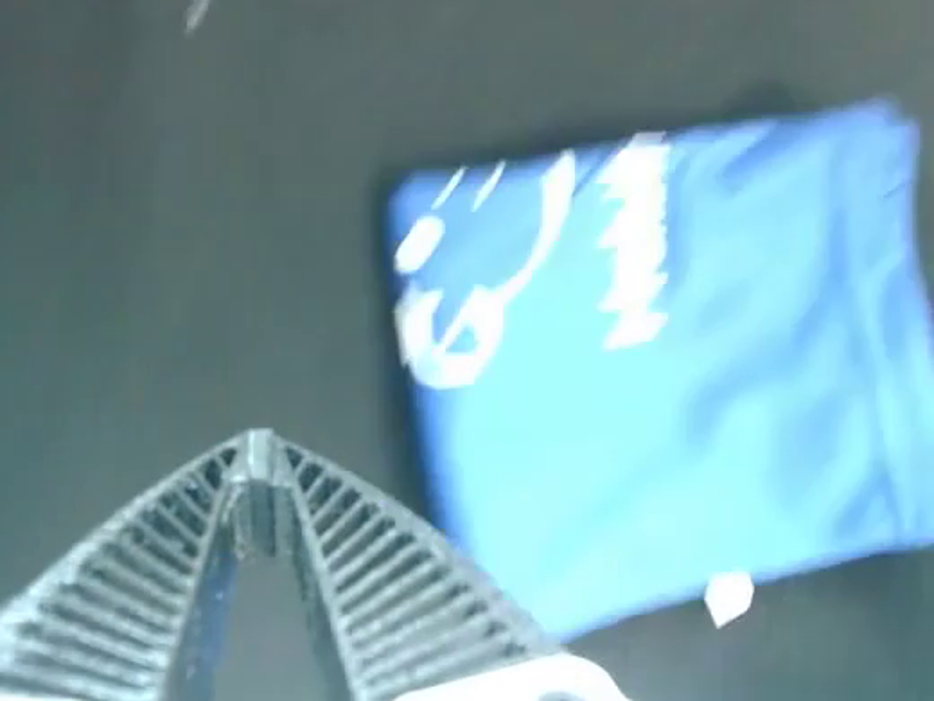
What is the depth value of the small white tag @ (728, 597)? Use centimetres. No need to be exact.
29cm

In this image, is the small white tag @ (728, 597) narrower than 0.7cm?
no

